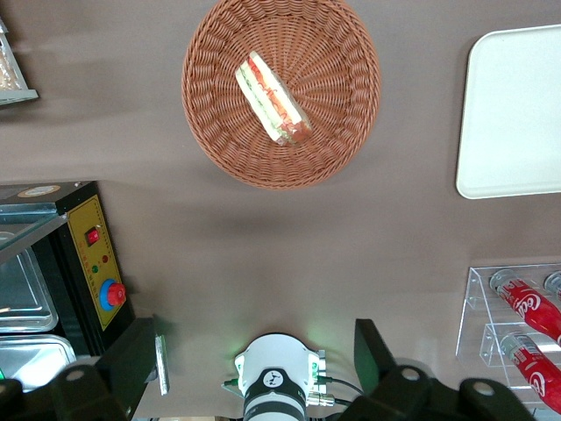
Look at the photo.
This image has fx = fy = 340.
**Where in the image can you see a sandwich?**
<273, 97>

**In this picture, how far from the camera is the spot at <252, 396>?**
61.3 centimetres.

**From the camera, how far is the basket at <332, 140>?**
56.0 centimetres.

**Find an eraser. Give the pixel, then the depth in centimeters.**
I don't see the eraser anywhere in the frame.

